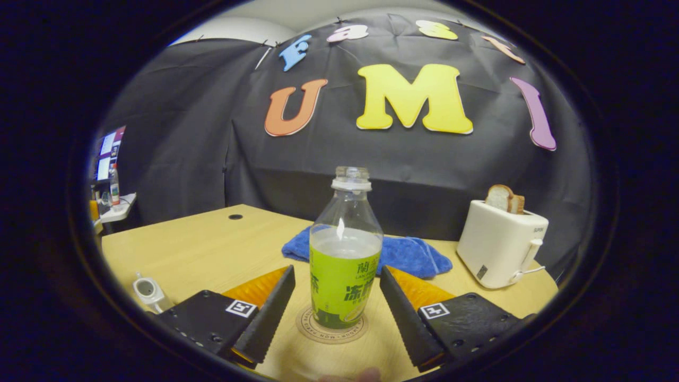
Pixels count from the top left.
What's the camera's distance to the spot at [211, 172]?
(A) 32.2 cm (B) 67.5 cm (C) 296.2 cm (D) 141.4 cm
B
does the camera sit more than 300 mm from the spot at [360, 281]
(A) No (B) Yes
A
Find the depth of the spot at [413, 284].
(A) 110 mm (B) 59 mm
A
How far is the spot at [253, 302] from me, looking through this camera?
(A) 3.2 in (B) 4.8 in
A
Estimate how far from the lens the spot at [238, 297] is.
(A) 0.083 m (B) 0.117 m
A
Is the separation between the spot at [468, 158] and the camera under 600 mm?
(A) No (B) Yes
B
